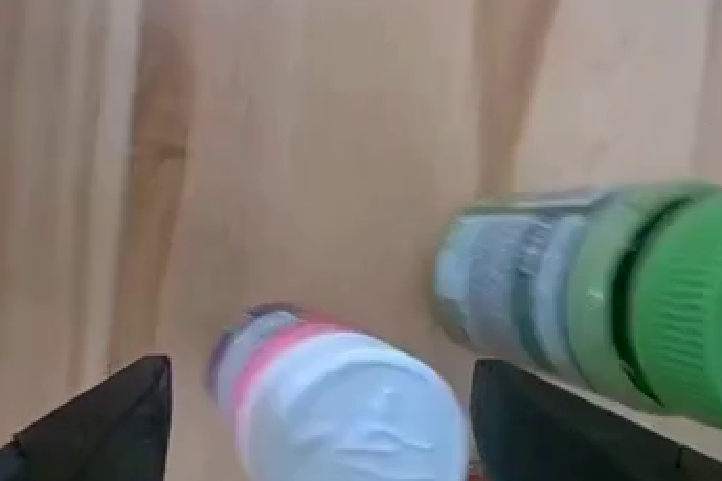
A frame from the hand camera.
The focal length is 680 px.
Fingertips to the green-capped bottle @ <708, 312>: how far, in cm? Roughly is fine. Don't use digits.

six centimetres

